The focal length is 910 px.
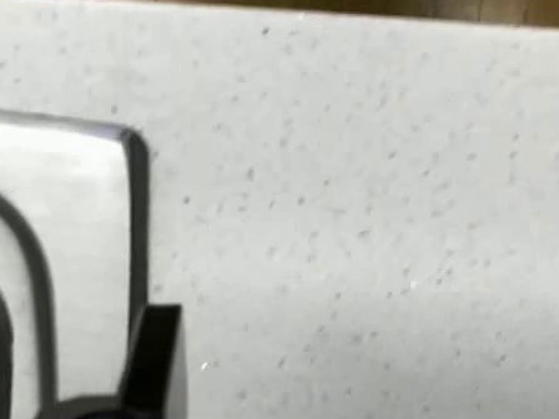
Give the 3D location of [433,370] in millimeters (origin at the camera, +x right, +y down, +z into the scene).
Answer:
(54, 57, 320)

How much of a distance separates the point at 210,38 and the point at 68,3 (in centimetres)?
5.0

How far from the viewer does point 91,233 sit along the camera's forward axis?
31.6 cm

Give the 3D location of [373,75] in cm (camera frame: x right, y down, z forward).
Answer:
(3.2, -4.5, 31.1)

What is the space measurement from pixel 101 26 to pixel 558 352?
194 mm

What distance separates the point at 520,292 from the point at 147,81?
0.148m

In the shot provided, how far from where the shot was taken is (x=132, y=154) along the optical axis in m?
0.314

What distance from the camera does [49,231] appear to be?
31.7 centimetres

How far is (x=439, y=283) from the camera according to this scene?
31.7 cm

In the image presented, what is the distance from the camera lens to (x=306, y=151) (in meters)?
0.315

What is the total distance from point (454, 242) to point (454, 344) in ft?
0.119

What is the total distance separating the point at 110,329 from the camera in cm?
32.0

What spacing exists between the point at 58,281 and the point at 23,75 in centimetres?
7.3

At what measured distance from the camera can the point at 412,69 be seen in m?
0.310

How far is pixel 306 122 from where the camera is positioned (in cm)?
31.4

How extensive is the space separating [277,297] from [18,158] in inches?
4.03

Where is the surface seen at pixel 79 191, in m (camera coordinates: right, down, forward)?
(-0.070, -0.006, 0.315)

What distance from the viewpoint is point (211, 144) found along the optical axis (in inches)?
12.43
